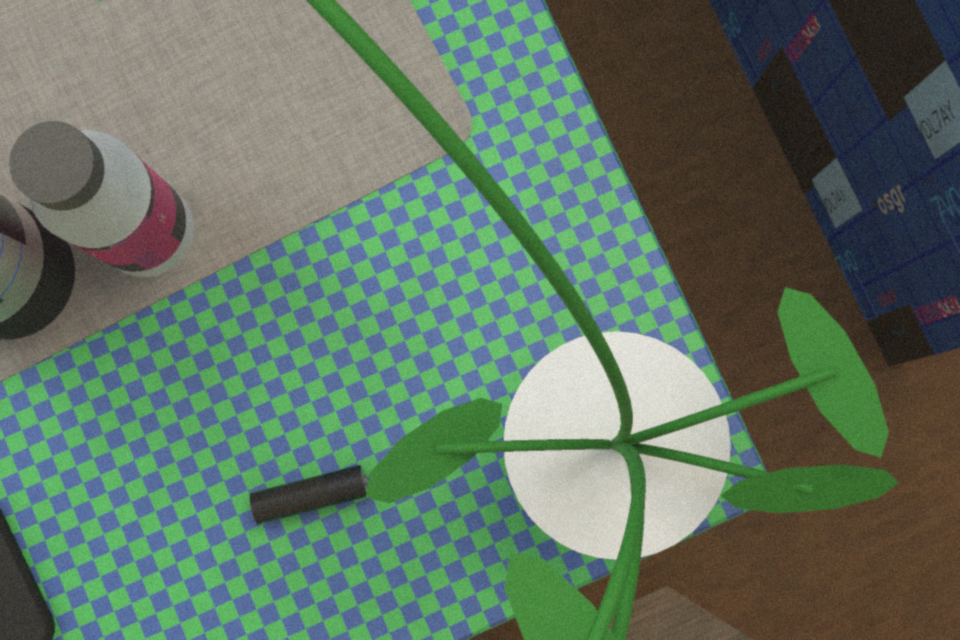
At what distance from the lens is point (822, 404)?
396 millimetres

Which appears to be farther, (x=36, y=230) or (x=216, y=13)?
(x=216, y=13)

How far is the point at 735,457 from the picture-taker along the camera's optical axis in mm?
539

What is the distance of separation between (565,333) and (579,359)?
0.080 metres

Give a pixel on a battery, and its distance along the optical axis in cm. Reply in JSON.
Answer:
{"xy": [308, 494], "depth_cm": 52.3}

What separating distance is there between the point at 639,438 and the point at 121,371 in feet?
0.800

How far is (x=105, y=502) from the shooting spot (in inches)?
21.16

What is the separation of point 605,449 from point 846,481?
0.292ft

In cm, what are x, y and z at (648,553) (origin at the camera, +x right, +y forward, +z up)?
(6.4, 45.7, -8.8)

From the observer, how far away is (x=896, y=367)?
4.211ft

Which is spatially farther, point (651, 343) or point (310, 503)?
point (310, 503)

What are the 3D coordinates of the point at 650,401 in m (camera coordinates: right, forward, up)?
(0.065, 0.464, -0.031)

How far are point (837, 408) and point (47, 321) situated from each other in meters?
0.344

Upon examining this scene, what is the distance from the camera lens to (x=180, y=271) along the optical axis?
0.549 m

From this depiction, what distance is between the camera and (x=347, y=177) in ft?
1.817

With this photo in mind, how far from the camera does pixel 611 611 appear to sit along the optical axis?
0.291 meters

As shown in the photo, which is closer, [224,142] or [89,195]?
[89,195]

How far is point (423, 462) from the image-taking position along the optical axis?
1.342 feet
